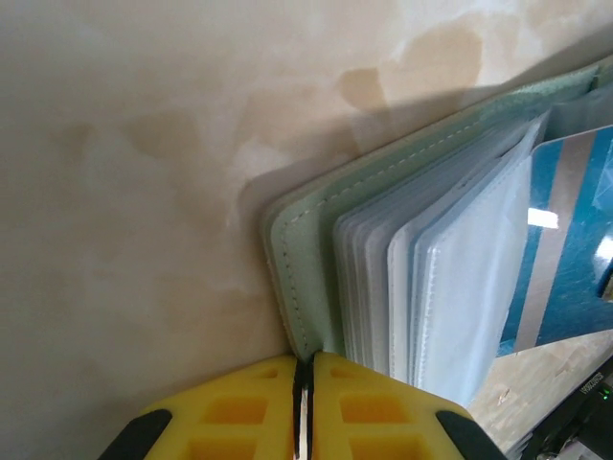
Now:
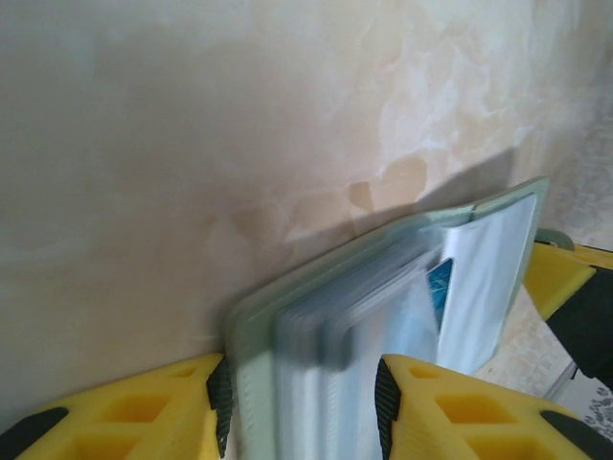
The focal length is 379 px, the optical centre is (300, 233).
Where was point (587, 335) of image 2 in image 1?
out of view
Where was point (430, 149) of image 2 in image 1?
[488, 15]
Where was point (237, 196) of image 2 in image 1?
[124, 92]
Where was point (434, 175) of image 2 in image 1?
[494, 62]
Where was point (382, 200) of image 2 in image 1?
[403, 100]
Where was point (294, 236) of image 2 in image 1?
[250, 156]
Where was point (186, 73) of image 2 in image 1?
out of view
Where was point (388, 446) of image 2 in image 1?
on the gripper
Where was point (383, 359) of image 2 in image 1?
on the gripper
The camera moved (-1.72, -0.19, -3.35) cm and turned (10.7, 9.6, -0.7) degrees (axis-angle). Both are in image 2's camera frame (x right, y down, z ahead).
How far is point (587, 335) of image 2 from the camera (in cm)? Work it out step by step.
Same point in image 1: out of view, so can't triangulate
Depth by eye ≈ 18.3 cm
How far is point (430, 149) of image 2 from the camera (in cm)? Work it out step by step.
Same point in image 1: (488, 15)
Lens distortion: small
With the camera's turn undone = (488, 15) rotated by (-10.7, -9.6, 0.7) degrees = (405, 113)
Disparity in y = 113 - 149 = -36 px
Pixels from centre = 113 - 233 = -120 px
Depth = (focal length × move down - pixels from centre × move ahead) / disparity = (379 × (-0.19) - (-120) × (-3.35)) / (-36) = (-72.01 - 402) / (-36) = -474.01 / (-36) = 13.2 cm
